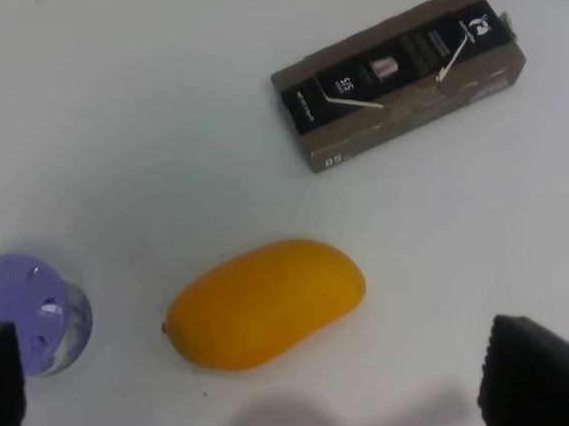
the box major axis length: 147 mm.
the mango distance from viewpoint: 336 mm.
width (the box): 71 mm.
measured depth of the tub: 361 mm.
